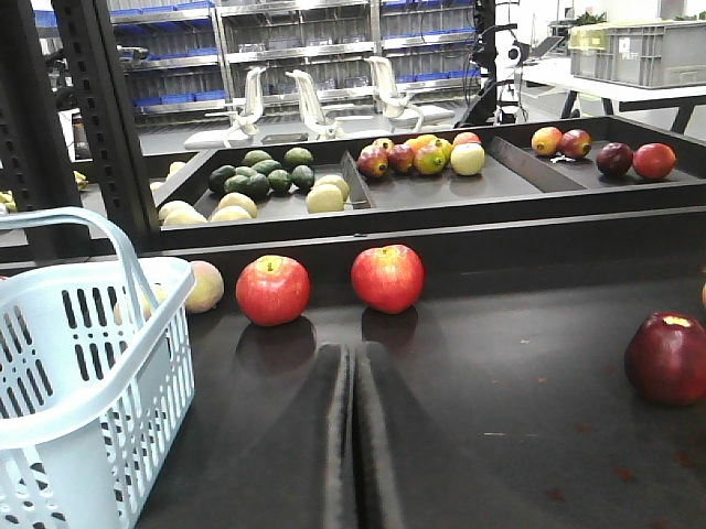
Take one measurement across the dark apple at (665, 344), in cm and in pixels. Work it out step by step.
Real size: about 8.4 cm
Edge pixels: (665, 312), (665, 403)
Apparent size = 403 - 312 = 91 px
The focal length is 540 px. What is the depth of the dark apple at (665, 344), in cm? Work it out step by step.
Distance = focal length * real size / apparent size = 540 * 8.4 / 91 = 49.8 cm
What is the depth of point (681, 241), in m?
0.826
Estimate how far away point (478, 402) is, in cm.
54.5
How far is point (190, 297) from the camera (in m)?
0.754
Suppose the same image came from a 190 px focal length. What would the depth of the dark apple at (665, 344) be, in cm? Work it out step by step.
Distance = focal length * real size / apparent size = 190 * 8.4 / 91 = 17.5 cm
